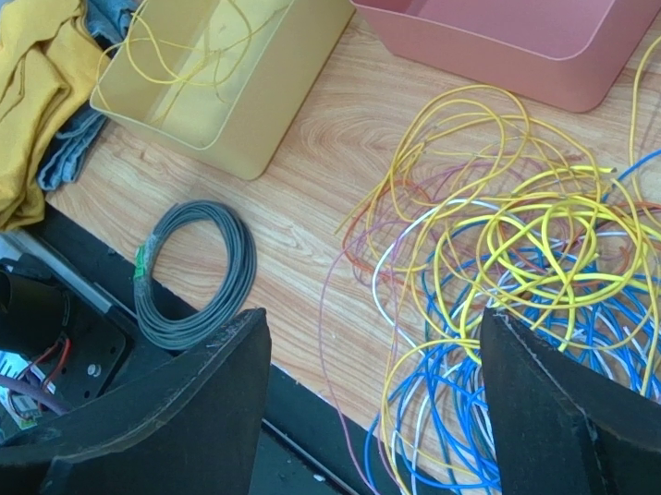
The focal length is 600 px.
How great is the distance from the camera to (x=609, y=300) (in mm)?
306

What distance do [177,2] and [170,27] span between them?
24 millimetres

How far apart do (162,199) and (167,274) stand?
7.8 centimetres

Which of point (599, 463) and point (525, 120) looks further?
point (525, 120)

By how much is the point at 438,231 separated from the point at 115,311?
0.966 ft

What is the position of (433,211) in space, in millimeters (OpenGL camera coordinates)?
(69, 24, -393)

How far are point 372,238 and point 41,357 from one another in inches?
12.18

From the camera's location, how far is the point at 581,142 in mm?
354

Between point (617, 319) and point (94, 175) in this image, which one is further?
point (94, 175)

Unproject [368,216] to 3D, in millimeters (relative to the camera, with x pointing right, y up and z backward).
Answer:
(28, 22, -417)

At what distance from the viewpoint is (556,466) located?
0.269ft

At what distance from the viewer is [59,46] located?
1.952 feet

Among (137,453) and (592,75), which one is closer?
(137,453)

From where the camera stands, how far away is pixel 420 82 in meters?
0.43

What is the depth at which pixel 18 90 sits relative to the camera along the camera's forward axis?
0.62 meters

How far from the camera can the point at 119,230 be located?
1.836 feet

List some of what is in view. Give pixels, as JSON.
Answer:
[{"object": "grey coil", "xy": [186, 333]}]

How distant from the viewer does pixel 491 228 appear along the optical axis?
0.35m
